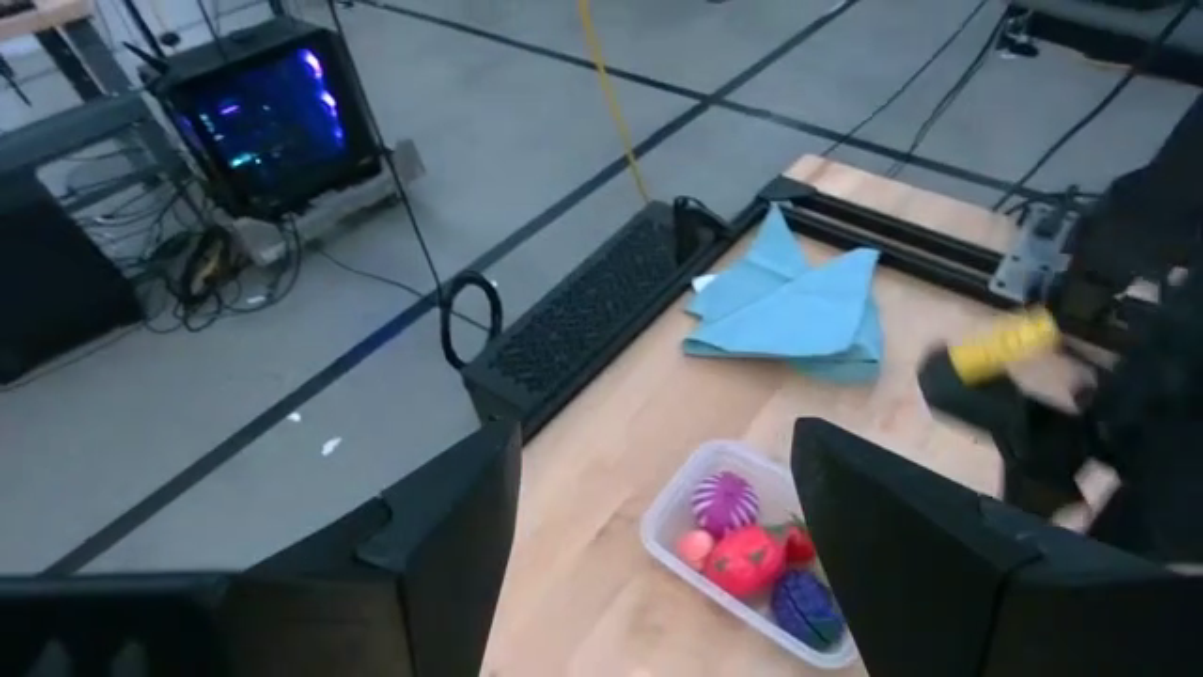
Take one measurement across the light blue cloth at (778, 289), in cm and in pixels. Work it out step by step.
Physical size ≈ 17.8 cm
Endpoints: (717, 278), (876, 307)
Apparent size = √((876 − 717)² + (307 − 278)²) = 162 px
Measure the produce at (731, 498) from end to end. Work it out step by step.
Physical size ≈ 5.3 cm
Endpoints: (693, 515), (752, 490)
Apparent size = √((752 − 693)² + (515 − 490)²) = 64 px
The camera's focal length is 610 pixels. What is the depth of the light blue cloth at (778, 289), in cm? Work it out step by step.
Depth = focal length × physical size / apparent size = 610 × 17.8 / 162 = 67.0 cm
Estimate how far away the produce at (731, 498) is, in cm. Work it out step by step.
Depth = focal length × physical size / apparent size = 610 × 5.3 / 64 = 50.5 cm
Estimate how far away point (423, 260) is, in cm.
224.2
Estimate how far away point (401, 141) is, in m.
2.420
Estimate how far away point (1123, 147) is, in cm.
232.7
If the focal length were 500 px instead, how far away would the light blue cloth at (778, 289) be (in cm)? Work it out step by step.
Depth = focal length × physical size / apparent size = 500 × 17.8 / 162 = 54.9 cm
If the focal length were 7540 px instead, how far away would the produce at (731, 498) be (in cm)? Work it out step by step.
Depth = focal length × physical size / apparent size = 7540 × 5.3 / 64 = 624.4 cm
